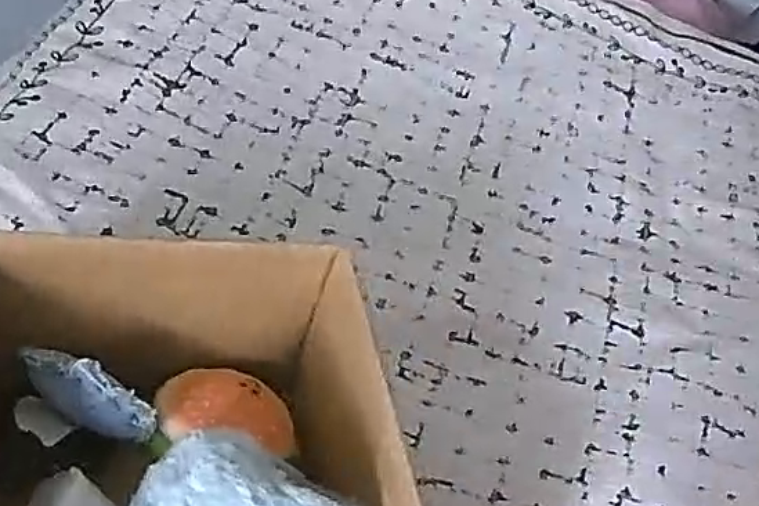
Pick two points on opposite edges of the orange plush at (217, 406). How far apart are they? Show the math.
Actual size ≈ 5.5 cm
Edge pixels: (157, 396), (291, 419)
Size in pixels = √((291 - 157)² + (419 - 396)²) = 136 px
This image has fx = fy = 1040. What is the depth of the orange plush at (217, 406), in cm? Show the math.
Distance = focal length × actual size / size in pixels = 1040 × 5.5 / 136 = 42.1 cm
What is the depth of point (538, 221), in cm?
60.4
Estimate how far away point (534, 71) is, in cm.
71.4
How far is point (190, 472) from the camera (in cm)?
33.4
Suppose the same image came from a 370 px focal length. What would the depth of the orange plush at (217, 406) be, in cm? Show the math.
Distance = focal length × actual size / size in pixels = 370 × 5.5 / 136 = 15.0 cm
